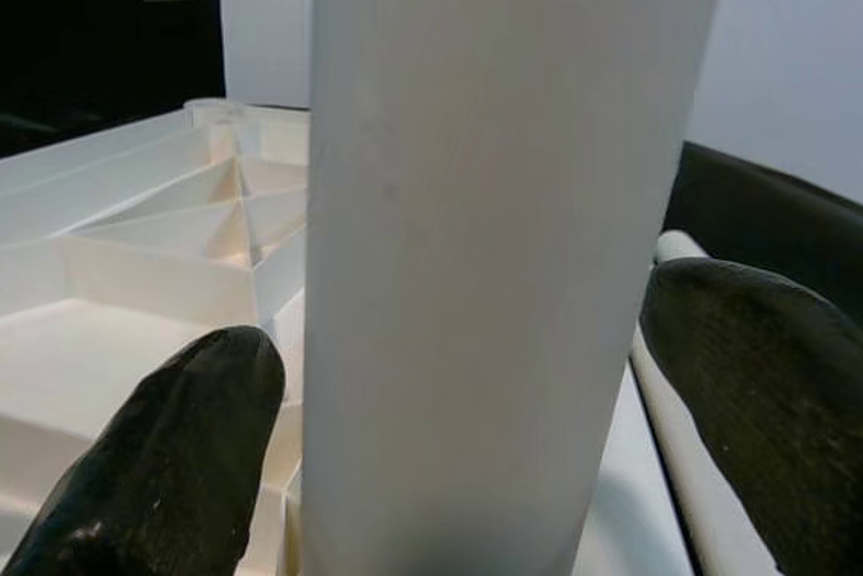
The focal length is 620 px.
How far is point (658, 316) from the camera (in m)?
0.092
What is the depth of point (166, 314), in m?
0.269
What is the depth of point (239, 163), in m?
0.420
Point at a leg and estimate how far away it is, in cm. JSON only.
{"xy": [493, 278], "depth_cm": 5.6}
